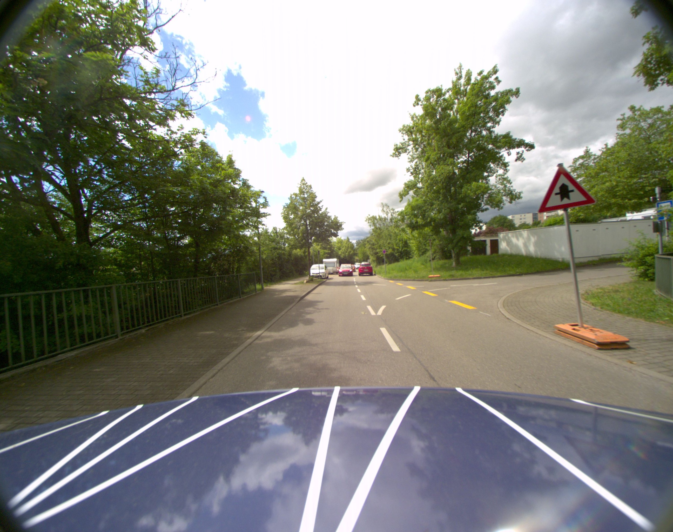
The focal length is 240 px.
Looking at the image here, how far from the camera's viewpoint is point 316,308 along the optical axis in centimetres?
902

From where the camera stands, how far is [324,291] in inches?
583

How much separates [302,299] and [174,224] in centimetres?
565

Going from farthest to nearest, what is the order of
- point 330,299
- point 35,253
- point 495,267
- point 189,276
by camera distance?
point 495,267, point 330,299, point 189,276, point 35,253

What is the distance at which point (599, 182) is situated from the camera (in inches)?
946

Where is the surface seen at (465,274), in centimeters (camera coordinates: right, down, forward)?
(947, 41, 1747)

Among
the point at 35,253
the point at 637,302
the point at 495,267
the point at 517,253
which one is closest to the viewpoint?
the point at 35,253

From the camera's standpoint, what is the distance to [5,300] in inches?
168

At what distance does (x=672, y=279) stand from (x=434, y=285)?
29.3 ft

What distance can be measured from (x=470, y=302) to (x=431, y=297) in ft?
5.68

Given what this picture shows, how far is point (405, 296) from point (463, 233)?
10.7 m

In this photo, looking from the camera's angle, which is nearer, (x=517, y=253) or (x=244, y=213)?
(x=244, y=213)

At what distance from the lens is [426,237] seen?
96.0 ft

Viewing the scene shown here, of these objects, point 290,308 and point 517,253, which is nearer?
point 290,308

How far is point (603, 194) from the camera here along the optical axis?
2319 cm

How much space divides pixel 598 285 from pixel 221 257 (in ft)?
54.1

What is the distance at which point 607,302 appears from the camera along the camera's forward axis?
6.44 m

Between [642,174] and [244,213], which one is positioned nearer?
[244,213]

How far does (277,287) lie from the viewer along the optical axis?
17595mm

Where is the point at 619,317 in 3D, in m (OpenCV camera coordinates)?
(6.17, 1.07, 5.18)

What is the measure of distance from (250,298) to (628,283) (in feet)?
51.3

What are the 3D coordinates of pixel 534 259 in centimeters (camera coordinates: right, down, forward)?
(1566, -69, 1878)

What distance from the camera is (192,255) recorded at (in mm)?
9980
